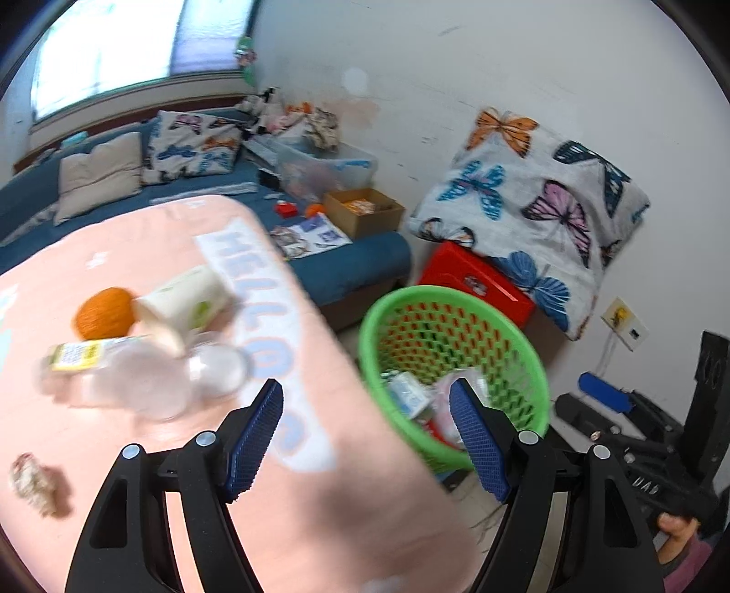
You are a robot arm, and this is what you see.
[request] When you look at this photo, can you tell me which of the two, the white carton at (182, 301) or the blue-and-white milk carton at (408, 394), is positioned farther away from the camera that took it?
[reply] blue-and-white milk carton
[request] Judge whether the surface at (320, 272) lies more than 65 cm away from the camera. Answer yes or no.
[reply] yes
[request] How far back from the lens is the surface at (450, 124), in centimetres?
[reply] 80.4
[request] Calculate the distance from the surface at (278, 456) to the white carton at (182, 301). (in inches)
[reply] 6.2
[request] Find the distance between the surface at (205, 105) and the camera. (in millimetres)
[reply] 1426
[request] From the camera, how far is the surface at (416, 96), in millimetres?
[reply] 840
